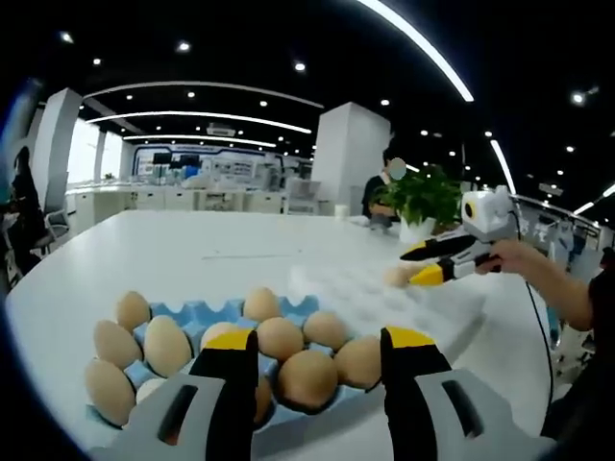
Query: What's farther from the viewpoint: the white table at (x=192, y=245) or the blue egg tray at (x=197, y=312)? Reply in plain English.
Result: Between the white table at (x=192, y=245) and the blue egg tray at (x=197, y=312), the greater distance from the camera belongs to the white table.
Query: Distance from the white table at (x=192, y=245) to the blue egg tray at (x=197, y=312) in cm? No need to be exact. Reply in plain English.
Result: The segment joining the blue egg tray at (x=197, y=312) and the white table at (x=192, y=245) has a length of 32 centimeters.
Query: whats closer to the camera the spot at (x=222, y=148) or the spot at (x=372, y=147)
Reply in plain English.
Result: Comparing the spot at (x=222, y=148) and the spot at (x=372, y=147), the smaller distance from the camera belongs to the spot at (x=372, y=147).
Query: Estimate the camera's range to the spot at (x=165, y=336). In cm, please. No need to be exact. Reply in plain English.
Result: The spot at (x=165, y=336) appears at a camera distance of 10 centimeters.
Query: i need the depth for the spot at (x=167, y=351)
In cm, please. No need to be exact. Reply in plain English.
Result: Relative to the camera, the spot at (x=167, y=351) sits at a depth of 10 centimeters.
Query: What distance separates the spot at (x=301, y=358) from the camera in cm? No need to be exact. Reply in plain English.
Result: From the viewpoint of this photo, the spot at (x=301, y=358) is 12 centimeters away.
